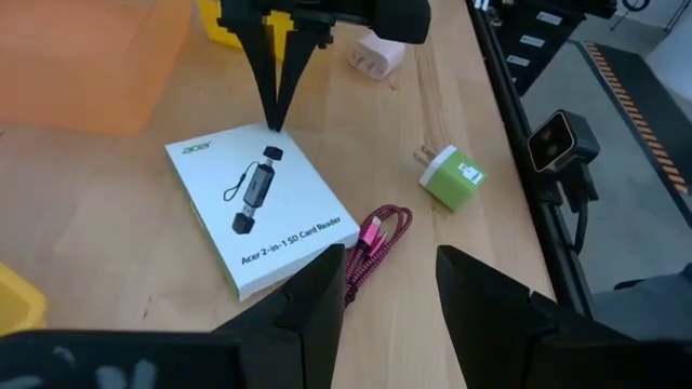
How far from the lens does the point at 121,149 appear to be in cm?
24.1

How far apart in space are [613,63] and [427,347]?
3.429 m

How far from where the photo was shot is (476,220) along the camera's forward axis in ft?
0.934

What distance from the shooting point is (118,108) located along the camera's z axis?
22.8 cm

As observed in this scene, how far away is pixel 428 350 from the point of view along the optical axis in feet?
0.698

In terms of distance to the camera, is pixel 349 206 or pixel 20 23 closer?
pixel 349 206

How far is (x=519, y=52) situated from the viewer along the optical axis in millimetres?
672

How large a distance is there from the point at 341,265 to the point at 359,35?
37.3cm

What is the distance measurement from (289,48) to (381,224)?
136mm

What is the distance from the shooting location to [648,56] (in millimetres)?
2854

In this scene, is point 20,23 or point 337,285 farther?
point 20,23

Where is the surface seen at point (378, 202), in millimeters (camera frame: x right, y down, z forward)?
(23, 4, 270)

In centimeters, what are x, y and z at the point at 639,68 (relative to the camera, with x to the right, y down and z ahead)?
(233.5, -104.2, 278.9)

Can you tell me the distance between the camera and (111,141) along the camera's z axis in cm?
24.3

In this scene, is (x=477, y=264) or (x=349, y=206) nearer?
(x=477, y=264)

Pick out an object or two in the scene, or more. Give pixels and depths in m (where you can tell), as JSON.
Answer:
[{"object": "pink block", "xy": [377, 54], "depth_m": 0.342}, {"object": "maroon cord", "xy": [373, 243]}, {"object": "green plug block", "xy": [454, 183], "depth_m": 0.265}]

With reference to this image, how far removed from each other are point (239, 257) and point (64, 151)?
0.149 metres

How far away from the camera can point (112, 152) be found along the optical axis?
238 mm
